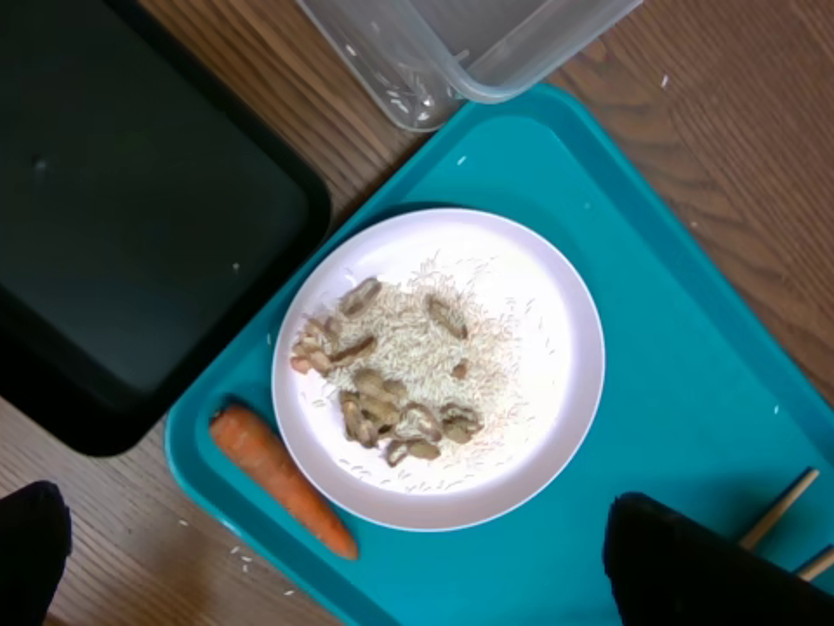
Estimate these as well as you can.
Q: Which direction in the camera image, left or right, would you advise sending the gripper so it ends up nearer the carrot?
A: Left.
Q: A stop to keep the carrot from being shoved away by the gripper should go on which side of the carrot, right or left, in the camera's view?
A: Left.
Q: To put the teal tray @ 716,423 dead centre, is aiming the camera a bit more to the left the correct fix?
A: No.
